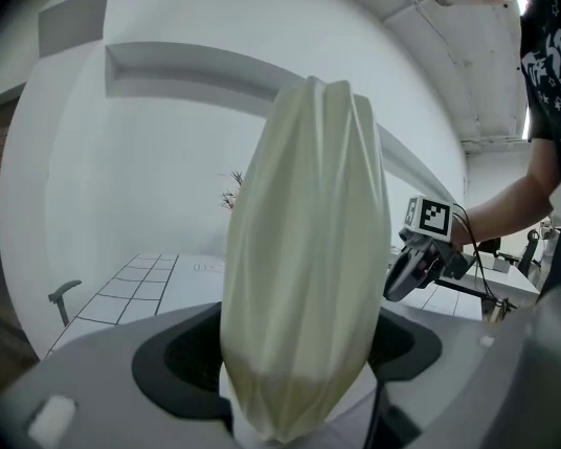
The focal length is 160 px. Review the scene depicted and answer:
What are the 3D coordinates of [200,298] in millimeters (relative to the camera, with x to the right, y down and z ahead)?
(-139, 126, 243)

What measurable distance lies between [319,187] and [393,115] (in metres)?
1.18

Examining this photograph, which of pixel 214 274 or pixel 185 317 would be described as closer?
pixel 185 317

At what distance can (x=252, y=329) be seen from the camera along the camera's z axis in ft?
0.24

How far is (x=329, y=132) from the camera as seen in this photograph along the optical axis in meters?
0.07

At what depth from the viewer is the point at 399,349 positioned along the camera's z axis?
0.06m

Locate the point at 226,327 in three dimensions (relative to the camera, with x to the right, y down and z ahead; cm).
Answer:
(-3.2, 5.9, 8.0)

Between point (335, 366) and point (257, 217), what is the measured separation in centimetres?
9.1

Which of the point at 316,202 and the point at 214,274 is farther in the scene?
the point at 214,274

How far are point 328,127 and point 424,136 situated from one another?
5.516 feet

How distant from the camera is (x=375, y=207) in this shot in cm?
6.8

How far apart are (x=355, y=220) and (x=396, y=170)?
135.1cm

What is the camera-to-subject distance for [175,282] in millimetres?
280

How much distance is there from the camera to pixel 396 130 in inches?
30.02

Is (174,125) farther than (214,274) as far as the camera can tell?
Yes

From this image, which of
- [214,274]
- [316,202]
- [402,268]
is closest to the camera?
[316,202]

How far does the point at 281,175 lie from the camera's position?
7.1 cm

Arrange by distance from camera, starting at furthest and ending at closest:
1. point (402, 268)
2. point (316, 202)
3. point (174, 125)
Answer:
point (174, 125) > point (402, 268) > point (316, 202)

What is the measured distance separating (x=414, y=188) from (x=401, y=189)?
0.985ft

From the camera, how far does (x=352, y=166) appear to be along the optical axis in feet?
0.23

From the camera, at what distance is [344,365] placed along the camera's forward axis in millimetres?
66

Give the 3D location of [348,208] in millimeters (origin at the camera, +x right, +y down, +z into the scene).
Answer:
(31, -7, 69)

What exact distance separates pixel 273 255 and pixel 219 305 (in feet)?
0.20
